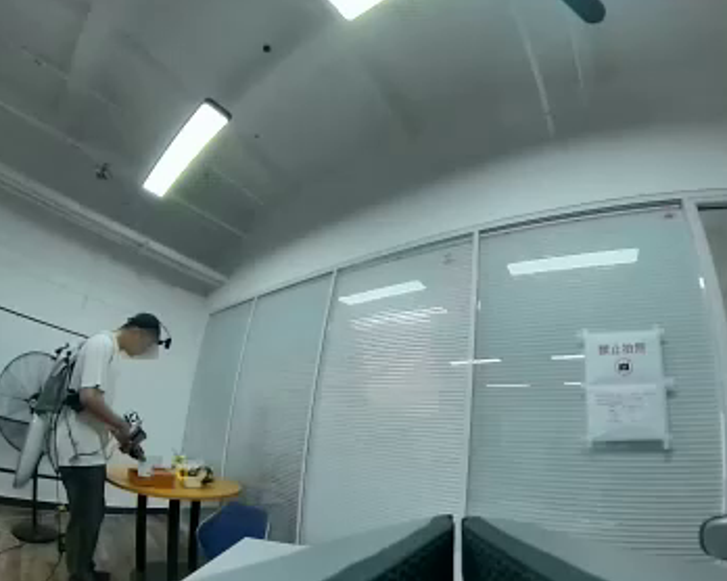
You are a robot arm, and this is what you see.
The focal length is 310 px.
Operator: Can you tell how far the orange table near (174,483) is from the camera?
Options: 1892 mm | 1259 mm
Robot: 1892 mm
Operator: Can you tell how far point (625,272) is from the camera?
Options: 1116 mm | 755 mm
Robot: 1116 mm
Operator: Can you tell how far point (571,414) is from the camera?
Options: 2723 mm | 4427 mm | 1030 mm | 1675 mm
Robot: 1030 mm
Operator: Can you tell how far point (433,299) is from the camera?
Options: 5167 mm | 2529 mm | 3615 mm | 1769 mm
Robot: 1769 mm
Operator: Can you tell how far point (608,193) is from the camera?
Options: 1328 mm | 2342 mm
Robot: 1328 mm
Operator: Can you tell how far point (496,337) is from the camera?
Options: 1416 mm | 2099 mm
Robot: 1416 mm
